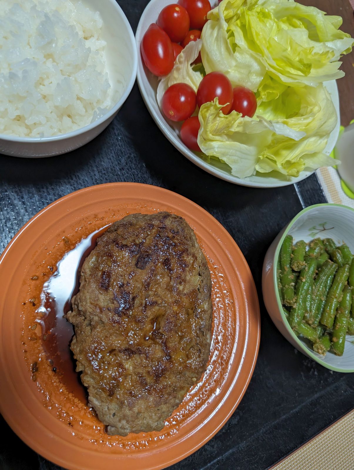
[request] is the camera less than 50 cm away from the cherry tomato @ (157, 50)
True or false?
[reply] true
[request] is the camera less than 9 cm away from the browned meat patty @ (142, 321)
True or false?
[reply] false
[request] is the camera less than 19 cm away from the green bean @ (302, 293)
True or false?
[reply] false
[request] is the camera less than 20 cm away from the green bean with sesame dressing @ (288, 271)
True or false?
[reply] false
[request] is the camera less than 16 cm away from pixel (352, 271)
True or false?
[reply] false
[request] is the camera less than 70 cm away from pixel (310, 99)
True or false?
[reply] true
